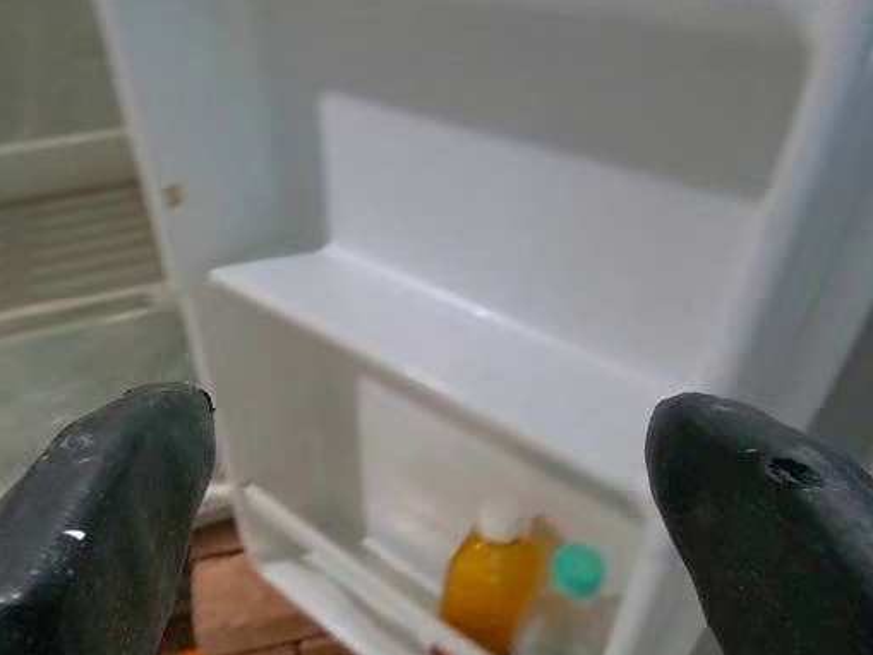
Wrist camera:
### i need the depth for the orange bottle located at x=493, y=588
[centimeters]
46.5 cm

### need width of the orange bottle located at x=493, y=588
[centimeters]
6.2 cm

